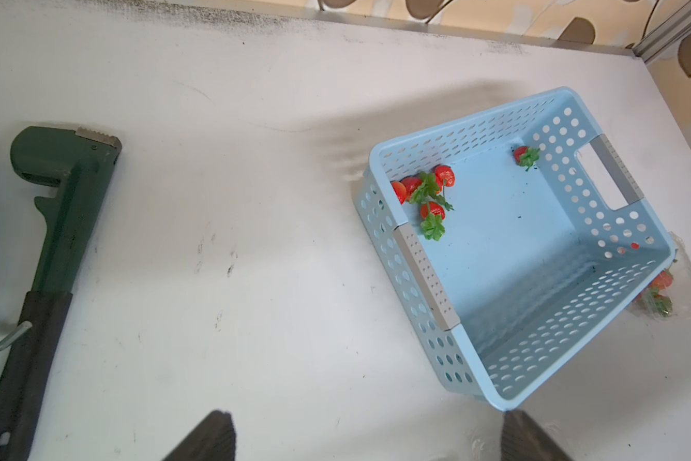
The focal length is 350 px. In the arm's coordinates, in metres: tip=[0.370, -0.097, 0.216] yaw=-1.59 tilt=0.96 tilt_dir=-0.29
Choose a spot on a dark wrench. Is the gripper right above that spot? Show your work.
Dark wrench: pixel (51, 267)
Spot straight below the gripper: (278, 412)
Gap right in the picture ≈ -0.164 m
Gap up in the picture ≈ 0.086 m
Picture right, in the arm's axes = (cos(yaw), sin(yaw)) = (cos(-1.59), sin(-1.59)) = (-0.019, -1.000)
Picture up, in the arm's axes = (-sin(yaw), cos(yaw)) = (1.000, -0.019)
Move = gap right × picture right + gap up × picture up = -0.164 × (-0.019, -1.000) + 0.086 × (1.000, -0.019) = (0.089, 0.162) m
Target = tip + move = (0.370, -0.097) + (0.089, 0.162) = (0.459, 0.065) m
Length of the move = √(0.089² + 0.162²) = 0.185 m
Lined up (within 0.02 m)? 0.185 ≥ 0.02, so no
